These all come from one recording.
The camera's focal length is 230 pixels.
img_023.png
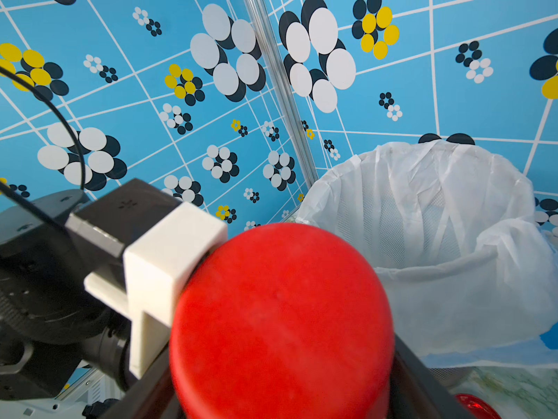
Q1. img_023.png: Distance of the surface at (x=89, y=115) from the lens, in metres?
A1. 0.501 m

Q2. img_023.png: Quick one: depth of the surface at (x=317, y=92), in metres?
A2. 0.684 m

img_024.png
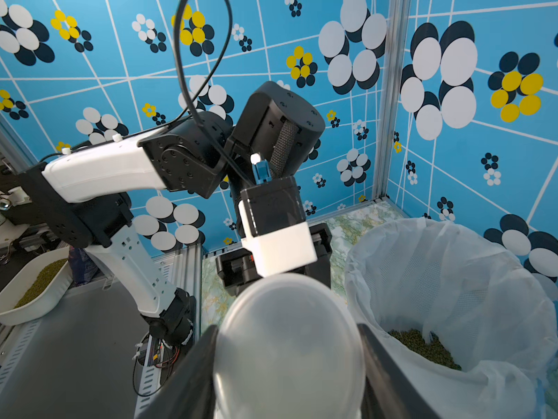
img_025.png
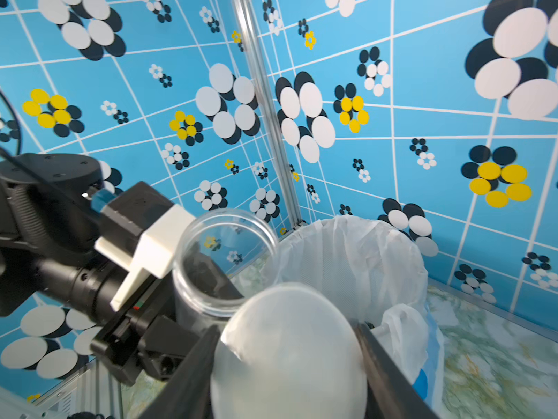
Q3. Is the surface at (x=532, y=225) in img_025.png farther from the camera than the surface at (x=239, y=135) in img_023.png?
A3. No

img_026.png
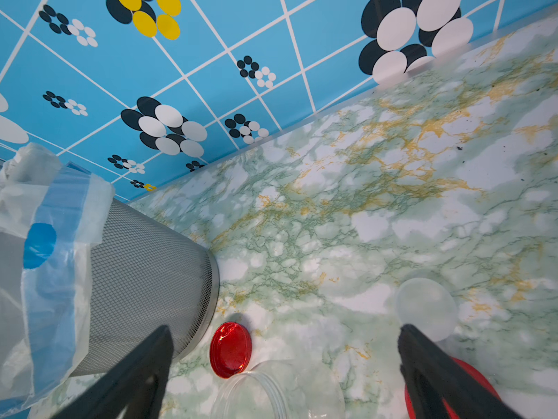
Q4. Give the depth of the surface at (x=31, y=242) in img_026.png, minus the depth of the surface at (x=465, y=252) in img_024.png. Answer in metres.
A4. -0.211 m

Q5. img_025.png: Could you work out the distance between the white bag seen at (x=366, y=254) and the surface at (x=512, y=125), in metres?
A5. 0.307 m

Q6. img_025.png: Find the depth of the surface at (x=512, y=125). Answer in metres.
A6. 0.380 m

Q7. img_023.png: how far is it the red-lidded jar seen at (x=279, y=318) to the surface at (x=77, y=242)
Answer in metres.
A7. 0.070 m

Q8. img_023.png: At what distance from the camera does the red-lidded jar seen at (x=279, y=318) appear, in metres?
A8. 0.065 m

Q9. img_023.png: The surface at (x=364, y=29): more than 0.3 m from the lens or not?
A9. Yes

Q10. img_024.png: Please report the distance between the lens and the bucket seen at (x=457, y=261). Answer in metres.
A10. 0.386 m

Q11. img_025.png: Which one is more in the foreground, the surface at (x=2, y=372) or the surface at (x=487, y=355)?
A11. The surface at (x=487, y=355)

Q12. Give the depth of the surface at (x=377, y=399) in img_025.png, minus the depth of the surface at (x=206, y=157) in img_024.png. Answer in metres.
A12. -0.159 m

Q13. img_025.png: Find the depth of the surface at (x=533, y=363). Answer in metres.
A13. 0.422 m

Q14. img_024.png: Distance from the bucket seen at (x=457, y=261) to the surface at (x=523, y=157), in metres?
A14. 0.276 m

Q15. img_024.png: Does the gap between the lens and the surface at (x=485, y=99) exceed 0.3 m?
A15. Yes

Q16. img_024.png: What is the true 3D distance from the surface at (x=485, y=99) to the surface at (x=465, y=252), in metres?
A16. 0.349 m

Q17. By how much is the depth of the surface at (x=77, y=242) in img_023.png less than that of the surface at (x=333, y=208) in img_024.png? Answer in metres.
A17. 0.864 m

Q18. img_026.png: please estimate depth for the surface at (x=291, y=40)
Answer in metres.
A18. 0.365 m

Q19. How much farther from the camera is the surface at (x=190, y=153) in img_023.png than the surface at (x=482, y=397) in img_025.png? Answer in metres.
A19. 0.240 m

